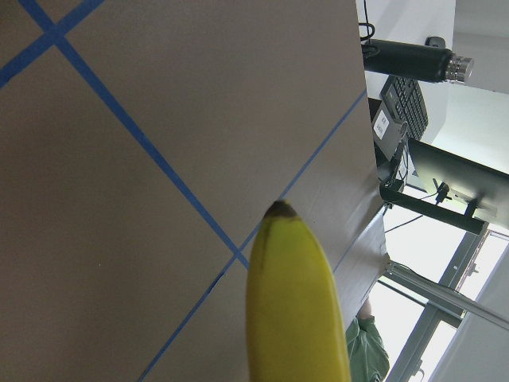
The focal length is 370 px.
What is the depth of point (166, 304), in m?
0.504
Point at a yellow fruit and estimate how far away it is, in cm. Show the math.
Pixel: (294, 325)
Edges: (247, 297), (335, 289)
Apparent size = √((335 − 247)² + (297 − 289)²) = 88 px
Actual size ≈ 3.1 cm
Distance from the camera = focal length × actual size / apparent size = 370 × 3.1 / 88 = 13.0 cm
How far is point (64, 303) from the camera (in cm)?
38.3
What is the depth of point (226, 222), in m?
0.534
